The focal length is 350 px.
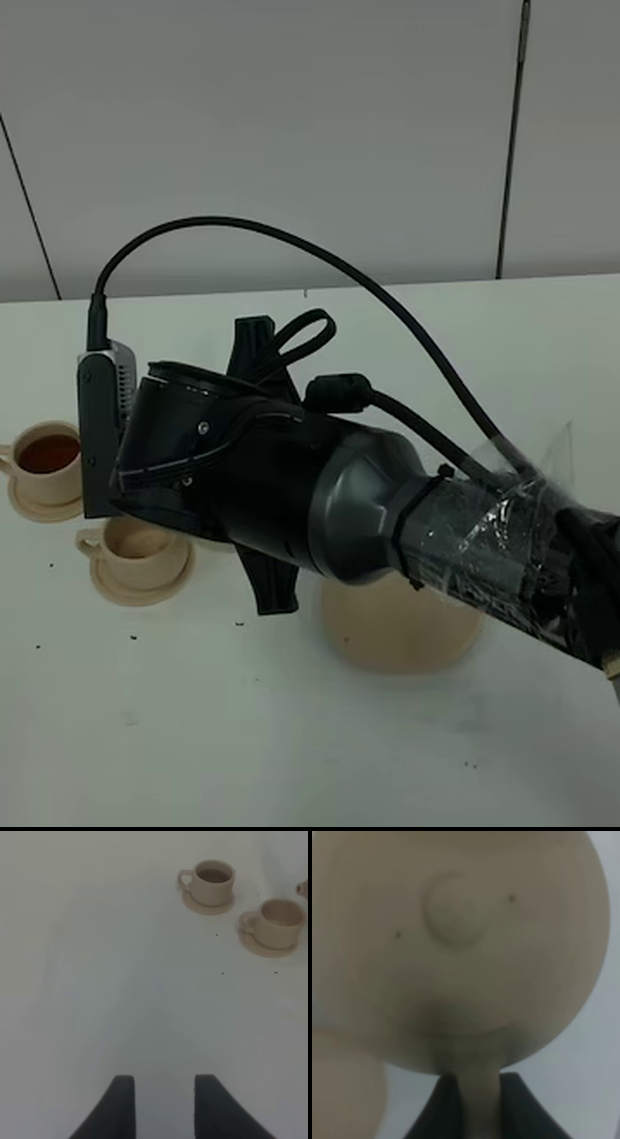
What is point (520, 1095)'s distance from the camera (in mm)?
97

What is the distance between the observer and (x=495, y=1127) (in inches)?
3.88

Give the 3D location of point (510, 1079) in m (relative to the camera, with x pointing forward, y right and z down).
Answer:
(0.108, 0.014, 0.028)

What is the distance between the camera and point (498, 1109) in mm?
101

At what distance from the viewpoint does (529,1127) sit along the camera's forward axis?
0.272 feet

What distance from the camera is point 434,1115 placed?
0.291ft

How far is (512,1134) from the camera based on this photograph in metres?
0.09

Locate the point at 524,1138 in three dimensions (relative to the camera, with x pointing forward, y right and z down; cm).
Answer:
(7.9, 1.3, 3.3)

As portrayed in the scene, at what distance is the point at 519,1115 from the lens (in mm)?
87

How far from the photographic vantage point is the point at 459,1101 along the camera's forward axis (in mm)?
101

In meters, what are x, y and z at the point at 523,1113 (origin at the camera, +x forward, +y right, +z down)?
(0.088, 0.014, 0.031)

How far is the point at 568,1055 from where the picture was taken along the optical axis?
314 mm
